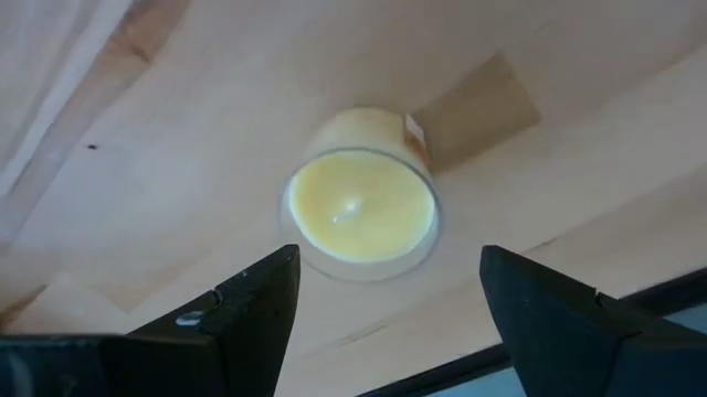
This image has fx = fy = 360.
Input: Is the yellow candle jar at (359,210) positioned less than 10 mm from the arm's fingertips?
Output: no
